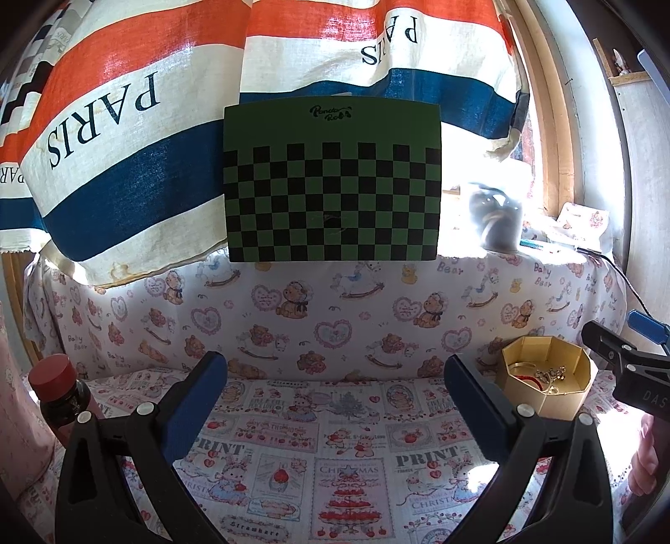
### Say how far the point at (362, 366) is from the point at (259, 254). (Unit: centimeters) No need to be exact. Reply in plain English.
The vector from the point at (362, 366) to the point at (259, 254) has a length of 16 centimeters.

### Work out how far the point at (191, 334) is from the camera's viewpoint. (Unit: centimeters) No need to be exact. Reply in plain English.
The point at (191, 334) lies at roughly 24 centimeters from the camera.

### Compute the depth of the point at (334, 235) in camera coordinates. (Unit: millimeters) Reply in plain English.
Relative to the camera, the point at (334, 235) sits at a depth of 194 millimeters.

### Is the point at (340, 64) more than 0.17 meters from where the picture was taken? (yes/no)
yes

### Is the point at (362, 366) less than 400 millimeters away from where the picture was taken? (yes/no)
yes

